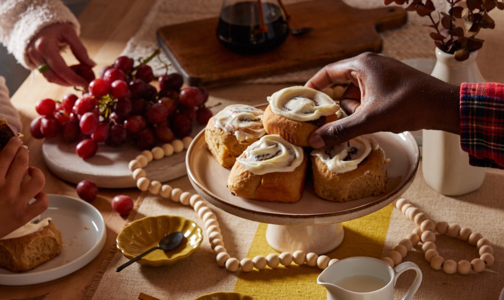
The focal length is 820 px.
Could you estimate how far the white milk bottle vase seen at x=447, y=144 is from the camera? Use metres.
Answer: Roughly 1.086 metres.
What's the distance from my viewpoint to the bunch of red grapes? Use metres.
Answer: Roughly 1.208 metres.
If you measured straight from the frosted cinnamon roll seen at x=299, y=113 to the cake stand seen at x=311, y=209 with a ruler, what would you get? Use metres.
Answer: Roughly 0.116 metres.
What's the depth to the wooden bead garland seen at x=312, y=257? Use metres.
Answer: Roughly 1.004 metres.
How far back from the lens is the cake stand? Use metres.
Answer: Roughly 0.945 metres.
What's the camera depth reading for the yellow scalloped dish seen at x=152, y=237? Use metres.
Answer: Roughly 1.044 metres.
Okay, how far behind the frosted cinnamon roll seen at x=299, y=113 does point x=242, y=9 sit? Use metres.
Answer: Roughly 0.413 metres.
